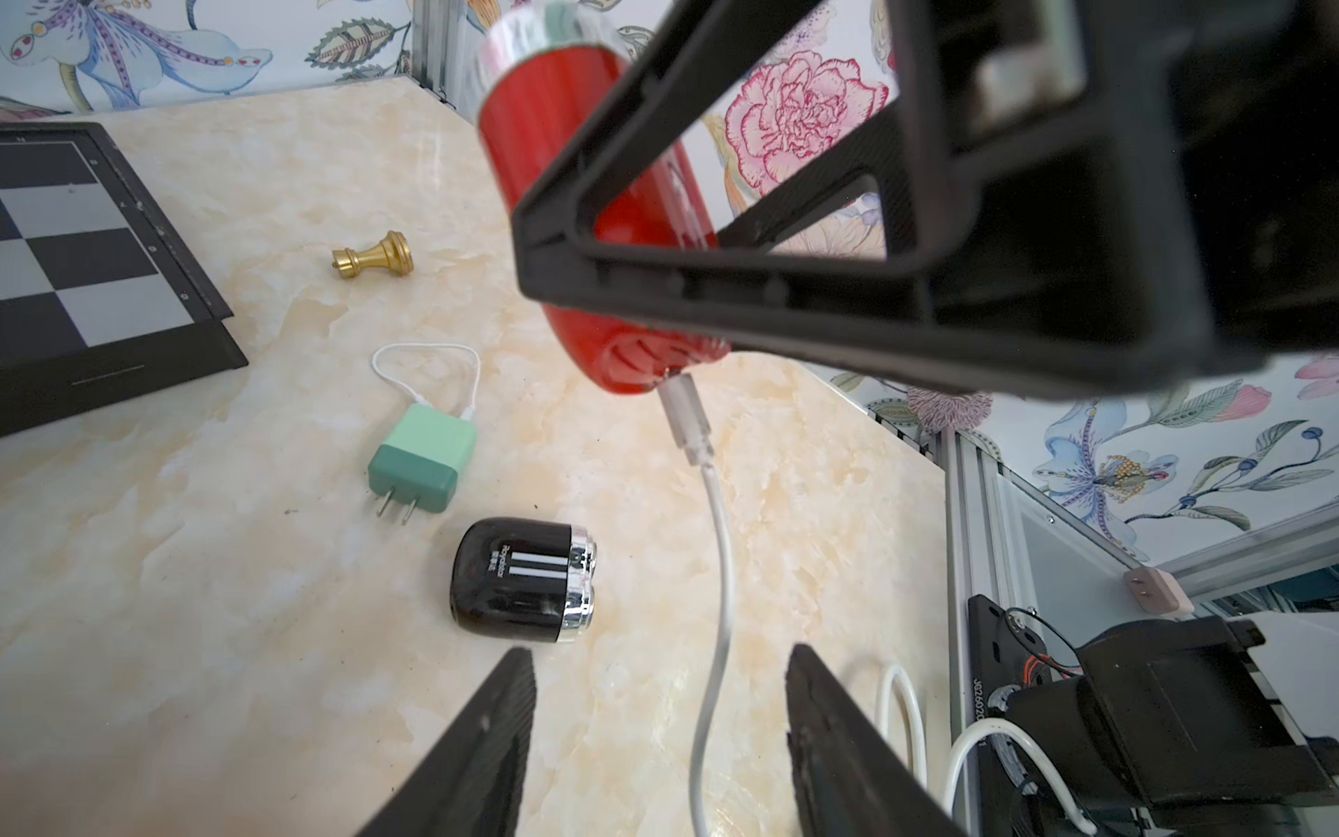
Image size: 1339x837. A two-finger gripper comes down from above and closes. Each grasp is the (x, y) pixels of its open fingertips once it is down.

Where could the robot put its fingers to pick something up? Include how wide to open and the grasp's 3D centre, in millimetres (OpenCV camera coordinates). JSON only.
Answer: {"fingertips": [[363, 453], [478, 492]], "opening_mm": 63, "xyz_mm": [-137, 35, 267]}

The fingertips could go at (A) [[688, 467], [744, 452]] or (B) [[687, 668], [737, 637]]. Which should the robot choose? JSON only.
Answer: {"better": "B", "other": "misses"}

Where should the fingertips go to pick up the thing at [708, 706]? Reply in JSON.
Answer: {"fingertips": [[677, 552], [730, 747]]}

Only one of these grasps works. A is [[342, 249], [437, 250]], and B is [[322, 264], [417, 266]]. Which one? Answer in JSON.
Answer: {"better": "B", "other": "slips"}

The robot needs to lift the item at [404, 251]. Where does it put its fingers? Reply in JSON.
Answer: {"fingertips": [[307, 253], [432, 276]]}

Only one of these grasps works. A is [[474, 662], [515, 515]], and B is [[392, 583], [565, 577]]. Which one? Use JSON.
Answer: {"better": "A", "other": "finger_hits_object"}

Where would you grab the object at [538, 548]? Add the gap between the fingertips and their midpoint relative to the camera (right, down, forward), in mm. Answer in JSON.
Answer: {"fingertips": [[508, 670], [531, 517]], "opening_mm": 76, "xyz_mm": [-76, 89, 251]}

